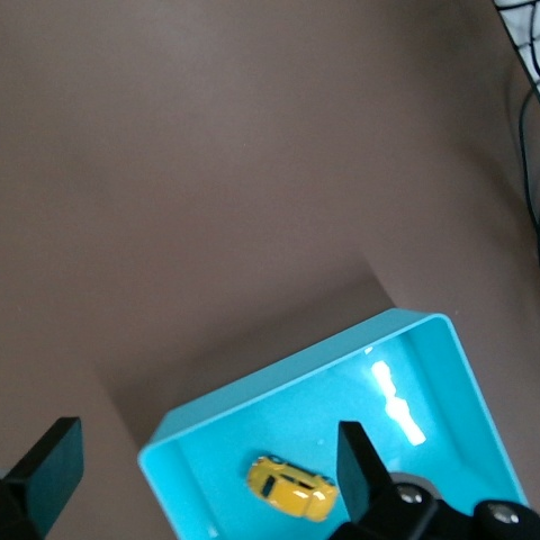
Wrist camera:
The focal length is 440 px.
narrower than 30 mm, the yellow beetle car @ (303, 494)? -> nope
Distance from the yellow beetle car @ (303, 494) to the teal bin @ (393, 374)? -> ~170 mm
What distance is the teal bin @ (393, 374) from the camera at? -> ~509 mm
